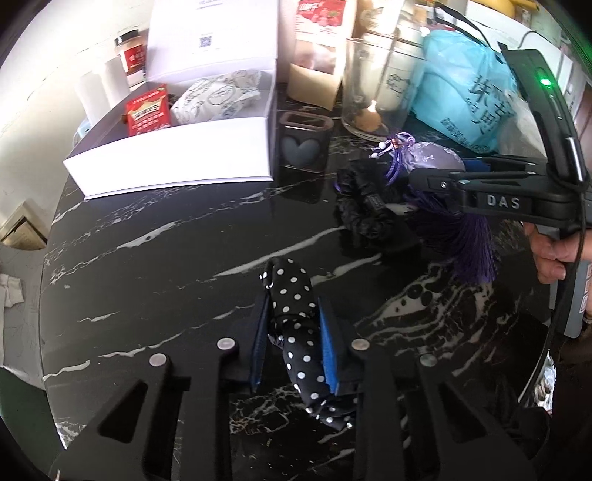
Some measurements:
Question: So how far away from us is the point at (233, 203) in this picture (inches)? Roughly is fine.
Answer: 7 in

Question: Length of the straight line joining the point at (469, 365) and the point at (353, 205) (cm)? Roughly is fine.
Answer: 15 cm

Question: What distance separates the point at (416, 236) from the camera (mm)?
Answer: 147 mm

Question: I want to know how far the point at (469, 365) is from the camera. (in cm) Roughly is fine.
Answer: 10 cm

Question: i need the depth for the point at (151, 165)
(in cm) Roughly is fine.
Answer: 16 cm

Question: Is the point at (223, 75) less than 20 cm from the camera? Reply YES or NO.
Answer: NO

